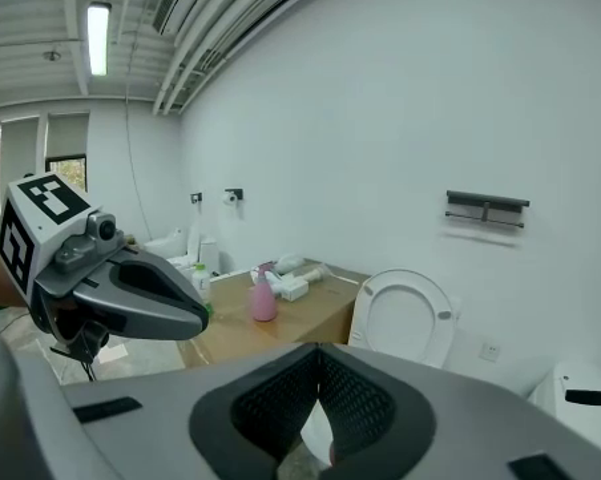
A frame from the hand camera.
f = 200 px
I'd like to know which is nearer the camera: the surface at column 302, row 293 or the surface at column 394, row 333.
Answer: The surface at column 394, row 333.
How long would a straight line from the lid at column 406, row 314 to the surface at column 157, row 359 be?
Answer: 163.4 cm.
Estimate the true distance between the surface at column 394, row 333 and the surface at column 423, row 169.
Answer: 68.0 cm.
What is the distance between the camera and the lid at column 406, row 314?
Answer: 62.5 cm.
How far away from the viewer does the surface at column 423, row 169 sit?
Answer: 73.1 cm.
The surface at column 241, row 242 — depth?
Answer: 195.0 cm.
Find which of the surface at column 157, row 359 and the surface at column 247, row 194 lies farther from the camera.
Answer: The surface at column 247, row 194.
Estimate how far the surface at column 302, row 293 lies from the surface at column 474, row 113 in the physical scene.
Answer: 103.0 cm.
